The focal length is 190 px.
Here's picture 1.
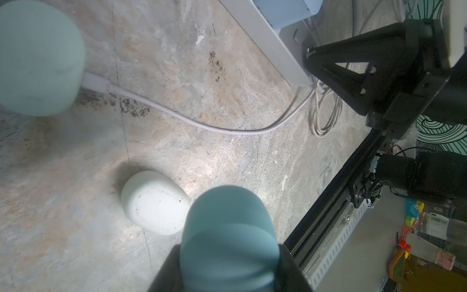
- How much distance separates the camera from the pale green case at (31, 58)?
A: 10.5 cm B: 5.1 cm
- A
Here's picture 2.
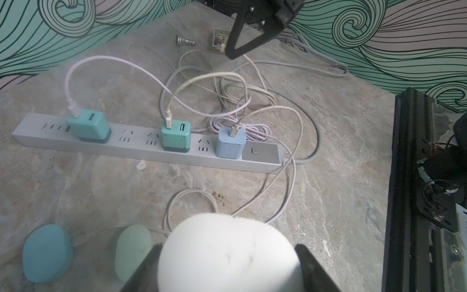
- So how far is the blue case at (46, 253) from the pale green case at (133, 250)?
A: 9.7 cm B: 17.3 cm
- A
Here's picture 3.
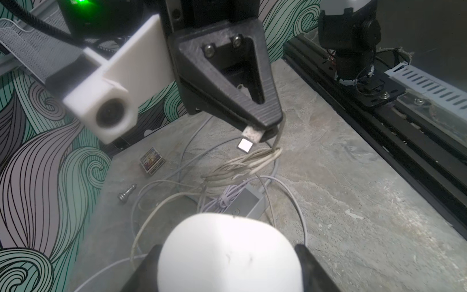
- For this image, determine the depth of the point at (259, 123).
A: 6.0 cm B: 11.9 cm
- B
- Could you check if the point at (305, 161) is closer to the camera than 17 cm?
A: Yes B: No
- B
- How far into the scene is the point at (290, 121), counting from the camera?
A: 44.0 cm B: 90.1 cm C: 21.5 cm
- A
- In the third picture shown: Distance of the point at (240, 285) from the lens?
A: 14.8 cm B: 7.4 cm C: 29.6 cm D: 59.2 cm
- B
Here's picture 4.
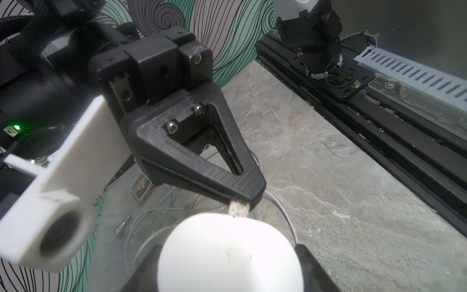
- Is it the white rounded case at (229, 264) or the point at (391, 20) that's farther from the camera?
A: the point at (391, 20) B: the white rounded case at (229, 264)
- A
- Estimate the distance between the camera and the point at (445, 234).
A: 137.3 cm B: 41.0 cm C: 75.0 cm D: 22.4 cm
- D
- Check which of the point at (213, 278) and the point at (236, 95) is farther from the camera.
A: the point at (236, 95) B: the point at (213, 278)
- A
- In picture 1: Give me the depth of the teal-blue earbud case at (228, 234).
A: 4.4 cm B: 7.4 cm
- B
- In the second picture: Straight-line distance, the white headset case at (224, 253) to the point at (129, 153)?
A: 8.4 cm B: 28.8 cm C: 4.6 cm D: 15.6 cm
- B
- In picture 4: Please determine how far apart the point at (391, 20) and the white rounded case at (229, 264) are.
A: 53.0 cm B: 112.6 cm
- A
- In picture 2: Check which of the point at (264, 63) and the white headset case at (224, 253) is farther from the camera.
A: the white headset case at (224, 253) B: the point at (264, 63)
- B
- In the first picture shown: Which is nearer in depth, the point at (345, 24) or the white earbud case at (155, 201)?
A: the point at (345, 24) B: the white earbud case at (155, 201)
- B
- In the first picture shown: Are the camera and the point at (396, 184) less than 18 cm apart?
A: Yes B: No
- B
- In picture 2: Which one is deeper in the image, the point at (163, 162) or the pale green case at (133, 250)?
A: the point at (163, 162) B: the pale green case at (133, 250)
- A
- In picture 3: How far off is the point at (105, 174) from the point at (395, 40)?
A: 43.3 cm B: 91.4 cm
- B
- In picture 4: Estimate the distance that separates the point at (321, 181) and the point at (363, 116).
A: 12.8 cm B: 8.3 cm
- A
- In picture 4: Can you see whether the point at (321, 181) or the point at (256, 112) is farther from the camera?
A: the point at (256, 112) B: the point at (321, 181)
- A
